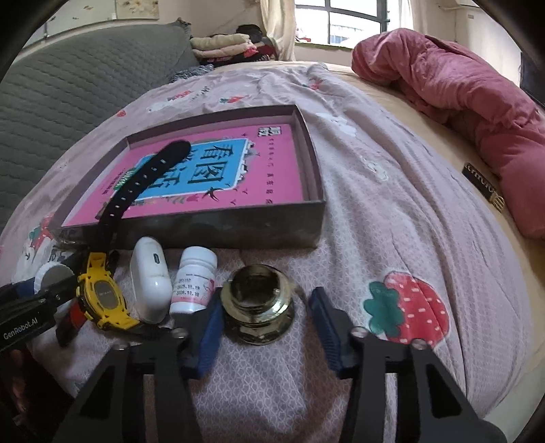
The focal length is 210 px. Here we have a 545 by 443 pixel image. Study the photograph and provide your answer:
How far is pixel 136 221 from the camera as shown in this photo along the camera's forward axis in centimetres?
12.4

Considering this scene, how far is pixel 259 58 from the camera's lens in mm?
1334

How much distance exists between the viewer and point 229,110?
0.867ft

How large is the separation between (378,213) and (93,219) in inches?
11.57

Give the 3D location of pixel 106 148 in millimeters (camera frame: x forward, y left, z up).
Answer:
(327, 368, 202)

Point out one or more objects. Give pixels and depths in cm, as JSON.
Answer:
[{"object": "white pill bottle", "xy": [194, 283], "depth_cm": 11.3}, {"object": "brass fitting", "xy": [257, 307], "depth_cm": 9.9}]

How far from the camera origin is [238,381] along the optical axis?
92 millimetres

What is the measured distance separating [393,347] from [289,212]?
9.0cm

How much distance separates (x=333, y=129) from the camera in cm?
24.3

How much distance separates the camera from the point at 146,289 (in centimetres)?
10.7

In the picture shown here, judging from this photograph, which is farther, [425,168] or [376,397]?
[425,168]

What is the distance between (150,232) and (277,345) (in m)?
0.114

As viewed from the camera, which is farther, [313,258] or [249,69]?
[249,69]

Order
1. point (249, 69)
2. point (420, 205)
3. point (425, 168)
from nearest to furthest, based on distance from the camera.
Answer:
point (420, 205)
point (425, 168)
point (249, 69)

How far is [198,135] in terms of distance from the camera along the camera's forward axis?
0.913ft

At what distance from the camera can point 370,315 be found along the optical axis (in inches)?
4.28

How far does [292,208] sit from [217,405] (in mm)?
120

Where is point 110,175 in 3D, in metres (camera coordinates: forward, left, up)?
(0.240, 0.247, 0.096)
